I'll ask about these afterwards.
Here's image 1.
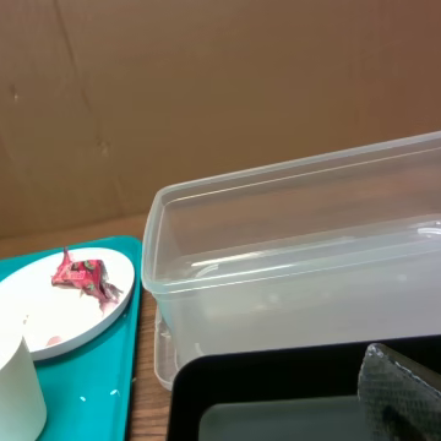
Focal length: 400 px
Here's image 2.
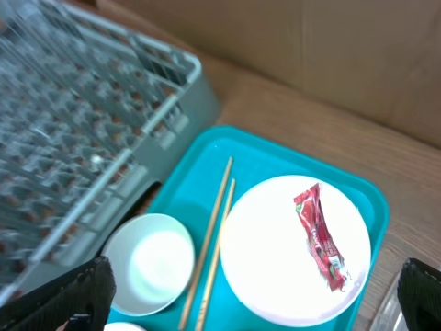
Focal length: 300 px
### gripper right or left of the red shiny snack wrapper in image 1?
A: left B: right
B

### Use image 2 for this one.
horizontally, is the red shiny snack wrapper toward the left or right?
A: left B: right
B

